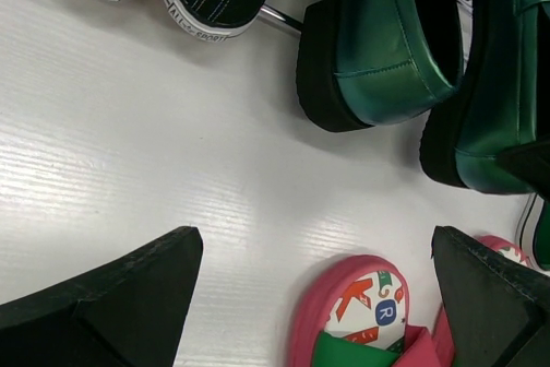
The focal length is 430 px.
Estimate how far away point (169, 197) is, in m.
0.301
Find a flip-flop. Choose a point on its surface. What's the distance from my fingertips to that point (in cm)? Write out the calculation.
Where the fingertips would meet: pixel (315, 234), depth ≈ 14.9 cm
Flip-flop: pixel (357, 356), depth ≈ 31.5 cm
Ahead = object depth - fingertip depth = 31.5 - 14.9 = 16.6 cm
Right of the fingertips ≈ 2.4 cm
Down from the fingertips ≈ 10.9 cm
Distance = √(ahead² + right² + down²) = √(16.6² + 2.4² + 10.9²) = 20.0 cm
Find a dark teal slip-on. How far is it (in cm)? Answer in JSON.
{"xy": [381, 45], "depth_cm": 27.2}
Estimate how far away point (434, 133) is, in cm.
36.9
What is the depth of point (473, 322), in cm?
11.2
